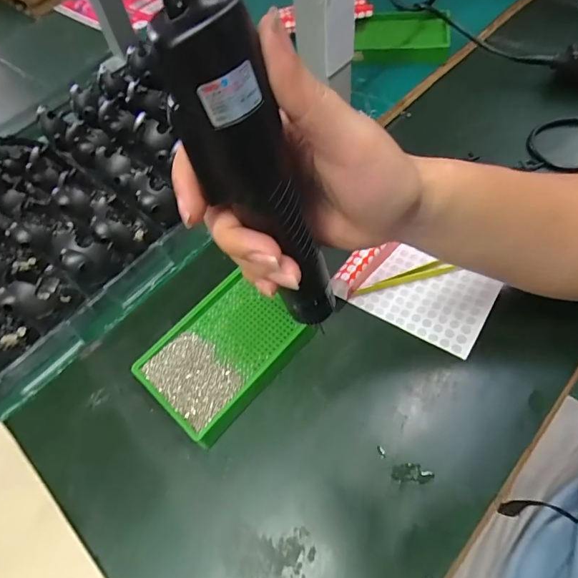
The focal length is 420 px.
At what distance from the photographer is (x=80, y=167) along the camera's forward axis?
517 mm

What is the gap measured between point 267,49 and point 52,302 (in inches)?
12.88

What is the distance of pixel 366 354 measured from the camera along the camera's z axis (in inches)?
15.23

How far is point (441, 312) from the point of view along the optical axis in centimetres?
38.5

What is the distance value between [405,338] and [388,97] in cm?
32.3

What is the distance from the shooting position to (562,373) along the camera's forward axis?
1.154 feet

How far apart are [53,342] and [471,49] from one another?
0.619 m

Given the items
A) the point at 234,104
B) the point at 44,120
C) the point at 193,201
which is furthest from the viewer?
the point at 44,120

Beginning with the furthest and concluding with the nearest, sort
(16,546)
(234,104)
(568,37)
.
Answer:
(568,37) > (16,546) > (234,104)

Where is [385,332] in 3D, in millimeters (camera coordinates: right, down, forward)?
(85, 38, 386)

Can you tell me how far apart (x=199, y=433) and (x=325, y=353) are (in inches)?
5.09

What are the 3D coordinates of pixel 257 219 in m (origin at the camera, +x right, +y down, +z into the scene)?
(-0.016, -0.035, 0.210)

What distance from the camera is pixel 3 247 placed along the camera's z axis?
43.7 cm

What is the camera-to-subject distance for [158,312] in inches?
16.23

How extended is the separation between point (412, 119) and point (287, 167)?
399mm

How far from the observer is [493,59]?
54.9 cm

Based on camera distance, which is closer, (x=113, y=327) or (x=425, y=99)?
(x=113, y=327)

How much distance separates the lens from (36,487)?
34.0cm

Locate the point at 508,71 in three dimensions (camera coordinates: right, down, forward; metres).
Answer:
(0.281, -0.279, 0.547)

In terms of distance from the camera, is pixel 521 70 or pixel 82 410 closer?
pixel 82 410

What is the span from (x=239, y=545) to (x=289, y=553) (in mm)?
37

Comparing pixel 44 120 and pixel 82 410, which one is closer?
pixel 82 410

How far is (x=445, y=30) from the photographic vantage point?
0.551 m
